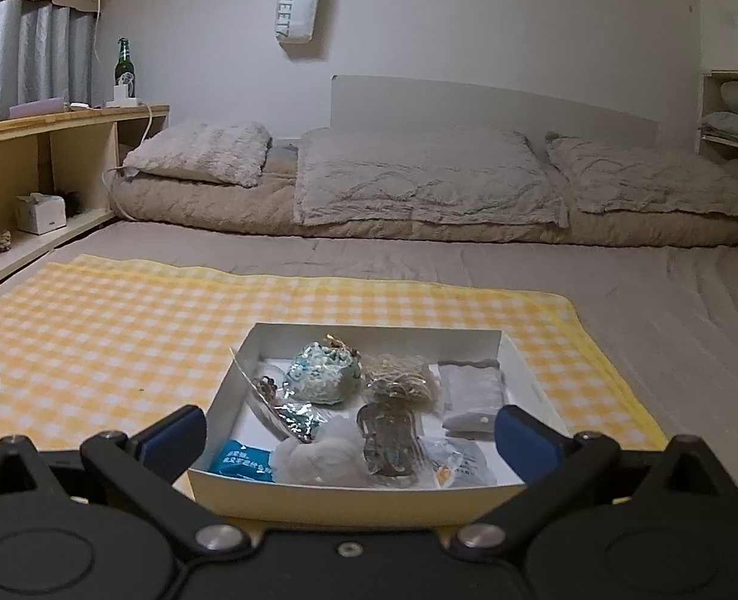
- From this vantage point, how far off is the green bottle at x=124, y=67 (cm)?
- The green bottle at x=124, y=67 is at a depth of 119.1 centimeters.
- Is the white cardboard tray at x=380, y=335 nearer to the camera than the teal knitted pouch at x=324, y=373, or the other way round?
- Checking the teal knitted pouch at x=324, y=373 against the white cardboard tray at x=380, y=335, the one with less depth is the teal knitted pouch.
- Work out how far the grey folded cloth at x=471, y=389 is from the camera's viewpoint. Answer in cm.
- In this image, the depth of the grey folded cloth at x=471, y=389 is roughly 47.3 centimeters.
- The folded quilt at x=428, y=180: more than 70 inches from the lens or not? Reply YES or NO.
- NO
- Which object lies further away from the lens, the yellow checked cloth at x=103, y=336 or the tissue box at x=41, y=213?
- Out of the yellow checked cloth at x=103, y=336 and the tissue box at x=41, y=213, the one further from the camera is the tissue box.
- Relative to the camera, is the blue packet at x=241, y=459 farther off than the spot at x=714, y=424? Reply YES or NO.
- NO
